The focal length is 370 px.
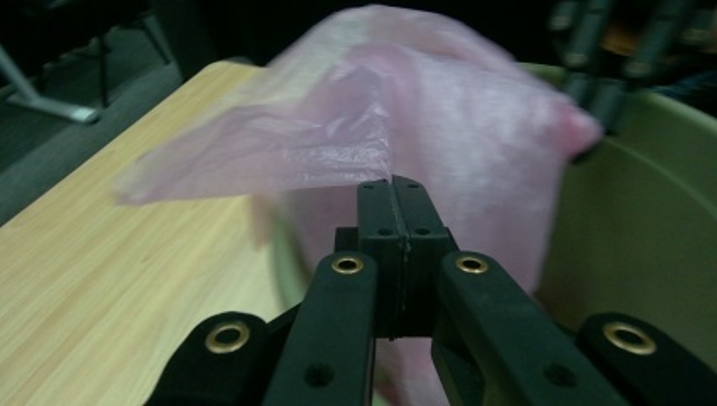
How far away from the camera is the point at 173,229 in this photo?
0.39m

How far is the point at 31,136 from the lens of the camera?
5.117 feet

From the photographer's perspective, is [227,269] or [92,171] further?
[92,171]

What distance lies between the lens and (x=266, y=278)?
35.1 centimetres

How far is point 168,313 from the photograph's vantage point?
330mm

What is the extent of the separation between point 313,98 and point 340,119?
1.9cm

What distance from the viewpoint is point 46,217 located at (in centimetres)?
41.0

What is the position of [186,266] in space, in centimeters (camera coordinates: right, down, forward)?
(-17.0, 6.2, 36.2)

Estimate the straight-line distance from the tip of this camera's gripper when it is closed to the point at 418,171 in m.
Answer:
0.05

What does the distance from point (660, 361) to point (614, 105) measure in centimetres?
16.0

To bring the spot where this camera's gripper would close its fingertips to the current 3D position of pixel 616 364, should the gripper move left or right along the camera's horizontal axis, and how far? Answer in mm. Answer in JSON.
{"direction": "right", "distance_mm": 28}

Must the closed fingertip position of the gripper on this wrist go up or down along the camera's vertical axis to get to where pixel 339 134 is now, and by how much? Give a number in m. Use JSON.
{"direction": "up", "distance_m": 0.029}

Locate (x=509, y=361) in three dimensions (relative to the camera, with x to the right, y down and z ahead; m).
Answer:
(0.021, 0.022, 0.052)

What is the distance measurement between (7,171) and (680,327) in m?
1.98

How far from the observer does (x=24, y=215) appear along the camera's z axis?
0.41m

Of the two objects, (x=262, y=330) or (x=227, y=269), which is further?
(x=227, y=269)

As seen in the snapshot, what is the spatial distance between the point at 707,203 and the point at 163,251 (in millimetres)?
423

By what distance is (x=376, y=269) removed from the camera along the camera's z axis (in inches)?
2.87

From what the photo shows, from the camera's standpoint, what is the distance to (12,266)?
367mm

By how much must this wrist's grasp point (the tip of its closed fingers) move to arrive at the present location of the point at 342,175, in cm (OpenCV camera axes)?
(-1.5, -1.1, 1.3)

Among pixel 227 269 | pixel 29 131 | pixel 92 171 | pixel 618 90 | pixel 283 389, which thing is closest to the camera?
pixel 283 389

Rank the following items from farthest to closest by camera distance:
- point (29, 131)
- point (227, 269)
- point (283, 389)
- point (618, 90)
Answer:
point (29, 131), point (227, 269), point (618, 90), point (283, 389)

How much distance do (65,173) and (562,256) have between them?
1729 mm

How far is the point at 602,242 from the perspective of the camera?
0.23m

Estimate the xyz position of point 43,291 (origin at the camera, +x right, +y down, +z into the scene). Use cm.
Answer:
(-30.1, 8.4, 34.7)

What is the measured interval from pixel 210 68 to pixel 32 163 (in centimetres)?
134.2

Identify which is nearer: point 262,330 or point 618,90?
point 262,330
